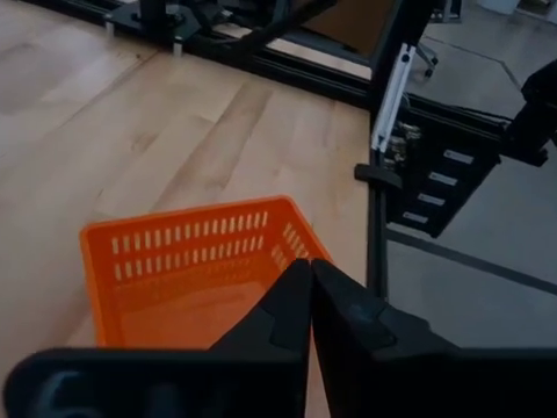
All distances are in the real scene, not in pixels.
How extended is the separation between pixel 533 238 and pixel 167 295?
230.3 cm

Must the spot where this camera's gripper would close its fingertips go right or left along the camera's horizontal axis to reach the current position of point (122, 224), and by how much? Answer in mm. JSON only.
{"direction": "left", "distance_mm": 113}

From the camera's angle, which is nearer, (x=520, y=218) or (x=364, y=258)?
(x=364, y=258)

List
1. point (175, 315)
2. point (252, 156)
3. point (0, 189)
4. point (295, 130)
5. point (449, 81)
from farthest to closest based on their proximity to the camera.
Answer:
point (449, 81) > point (295, 130) > point (252, 156) > point (0, 189) > point (175, 315)

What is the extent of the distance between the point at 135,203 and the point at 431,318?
1.41 meters

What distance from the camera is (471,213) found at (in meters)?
2.08

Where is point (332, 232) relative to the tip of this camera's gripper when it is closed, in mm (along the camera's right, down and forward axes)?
(43, 4, 267)

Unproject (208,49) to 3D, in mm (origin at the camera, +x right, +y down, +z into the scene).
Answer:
(-110, -249, 587)

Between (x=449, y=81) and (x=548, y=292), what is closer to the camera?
(x=548, y=292)

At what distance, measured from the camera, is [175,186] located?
0.37 metres

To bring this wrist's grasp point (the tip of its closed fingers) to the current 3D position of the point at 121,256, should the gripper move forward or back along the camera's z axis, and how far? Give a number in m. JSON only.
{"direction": "forward", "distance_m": 0.150}

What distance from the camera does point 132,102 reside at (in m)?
0.46

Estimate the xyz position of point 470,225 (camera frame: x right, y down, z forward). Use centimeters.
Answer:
(102.4, 9.0, 199.1)

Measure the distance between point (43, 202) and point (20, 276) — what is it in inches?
2.99

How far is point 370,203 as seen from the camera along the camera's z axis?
16.79 inches

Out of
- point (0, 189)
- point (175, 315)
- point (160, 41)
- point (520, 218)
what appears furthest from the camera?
point (520, 218)

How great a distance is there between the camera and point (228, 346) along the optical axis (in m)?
0.06

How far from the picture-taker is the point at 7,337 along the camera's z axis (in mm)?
236

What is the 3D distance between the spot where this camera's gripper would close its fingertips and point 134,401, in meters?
0.08

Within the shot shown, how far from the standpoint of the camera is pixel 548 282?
1803mm

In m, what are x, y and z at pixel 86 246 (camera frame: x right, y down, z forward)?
(-0.117, 0.023, 0.228)

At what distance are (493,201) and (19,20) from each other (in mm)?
2377

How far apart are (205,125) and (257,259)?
0.21m

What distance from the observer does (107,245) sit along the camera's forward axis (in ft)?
0.82

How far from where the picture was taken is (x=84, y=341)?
0.804 feet

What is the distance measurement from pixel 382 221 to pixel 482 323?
1.39m

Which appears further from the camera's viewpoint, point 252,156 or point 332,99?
point 332,99
